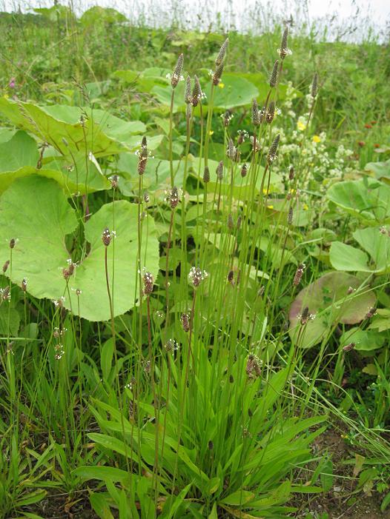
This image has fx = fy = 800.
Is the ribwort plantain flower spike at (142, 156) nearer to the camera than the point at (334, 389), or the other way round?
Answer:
The ribwort plantain flower spike at (142, 156).
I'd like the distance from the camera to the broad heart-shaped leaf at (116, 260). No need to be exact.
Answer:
4 ft.
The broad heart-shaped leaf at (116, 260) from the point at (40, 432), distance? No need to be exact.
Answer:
1 ft.
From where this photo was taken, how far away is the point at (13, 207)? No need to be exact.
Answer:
4 ft.
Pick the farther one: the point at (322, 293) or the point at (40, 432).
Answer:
The point at (322, 293).
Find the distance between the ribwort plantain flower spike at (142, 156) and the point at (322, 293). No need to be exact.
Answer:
2 ft.
